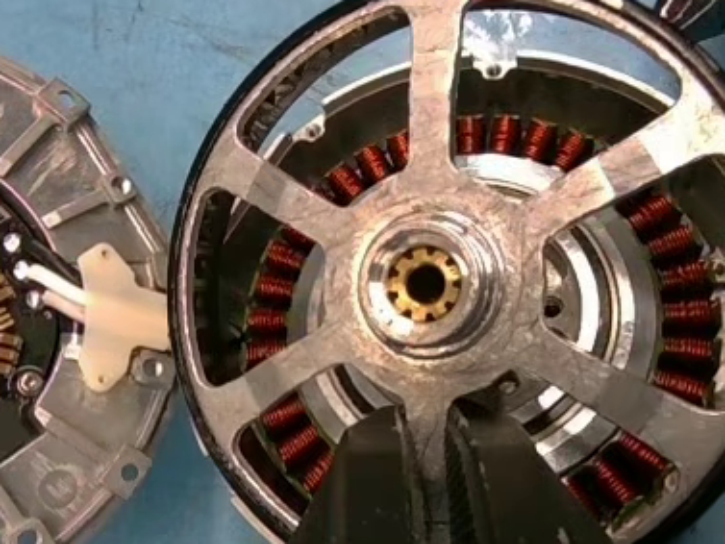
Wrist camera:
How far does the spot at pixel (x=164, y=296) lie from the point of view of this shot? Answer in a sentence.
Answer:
Seen from the camera, the spot at pixel (x=164, y=296) lies at a depth of 12.7 centimeters.
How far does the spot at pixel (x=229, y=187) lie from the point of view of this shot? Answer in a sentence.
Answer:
Seen from the camera, the spot at pixel (x=229, y=187) lies at a depth of 11.4 centimeters.
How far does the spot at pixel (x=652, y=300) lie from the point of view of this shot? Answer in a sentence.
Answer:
Seen from the camera, the spot at pixel (x=652, y=300) lies at a depth of 11.6 centimeters.
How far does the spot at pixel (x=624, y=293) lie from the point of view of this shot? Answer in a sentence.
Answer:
Seen from the camera, the spot at pixel (x=624, y=293) lies at a depth of 11.8 centimeters.
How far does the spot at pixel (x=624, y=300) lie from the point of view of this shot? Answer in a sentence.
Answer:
Seen from the camera, the spot at pixel (x=624, y=300) lies at a depth of 11.8 centimeters.
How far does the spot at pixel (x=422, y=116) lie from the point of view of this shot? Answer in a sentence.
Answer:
Seen from the camera, the spot at pixel (x=422, y=116) lies at a depth of 10.5 centimeters.
